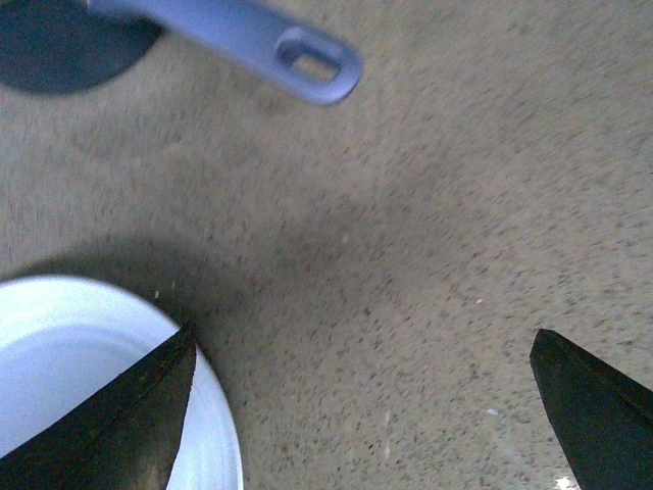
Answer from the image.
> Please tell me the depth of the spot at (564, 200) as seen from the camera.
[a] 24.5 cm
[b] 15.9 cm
a
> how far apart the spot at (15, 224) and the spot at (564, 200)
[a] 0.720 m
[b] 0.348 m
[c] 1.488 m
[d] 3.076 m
b
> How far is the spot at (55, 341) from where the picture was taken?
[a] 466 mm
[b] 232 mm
b
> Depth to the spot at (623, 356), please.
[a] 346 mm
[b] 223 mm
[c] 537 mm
b
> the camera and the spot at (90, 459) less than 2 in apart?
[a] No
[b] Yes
a
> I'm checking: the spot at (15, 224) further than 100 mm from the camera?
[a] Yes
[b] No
a
